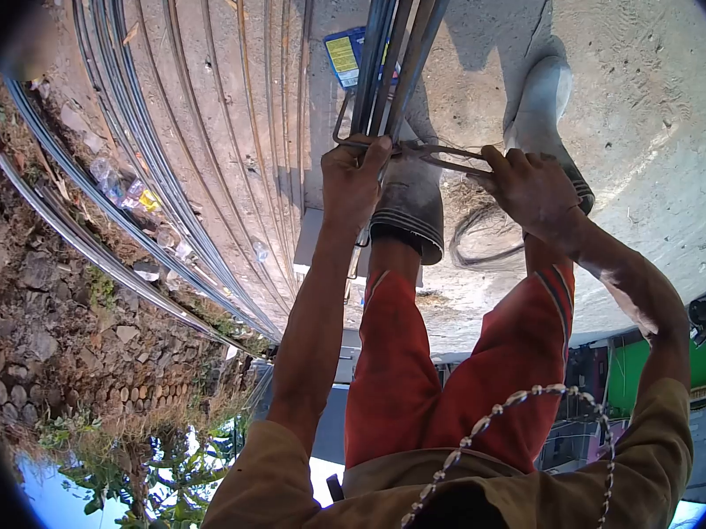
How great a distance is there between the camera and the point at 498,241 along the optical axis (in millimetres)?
977

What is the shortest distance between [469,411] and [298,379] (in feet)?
0.818

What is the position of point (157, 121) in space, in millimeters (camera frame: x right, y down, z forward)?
(-536, -382, 517)

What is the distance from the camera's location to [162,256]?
1367mm

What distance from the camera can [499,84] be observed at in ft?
1.251

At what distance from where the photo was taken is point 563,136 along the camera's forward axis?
1.461ft

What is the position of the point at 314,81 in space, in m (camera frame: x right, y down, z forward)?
(-0.083, -0.364, 0.452)

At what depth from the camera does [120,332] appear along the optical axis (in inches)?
64.75

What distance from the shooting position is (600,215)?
65.2 centimetres

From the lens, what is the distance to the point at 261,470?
0.536 feet

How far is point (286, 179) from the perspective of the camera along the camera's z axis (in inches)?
29.15

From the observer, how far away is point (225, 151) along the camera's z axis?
2.122ft

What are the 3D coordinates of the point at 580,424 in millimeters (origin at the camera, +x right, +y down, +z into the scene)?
(6120, 4459, 4461)

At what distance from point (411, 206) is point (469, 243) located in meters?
0.662
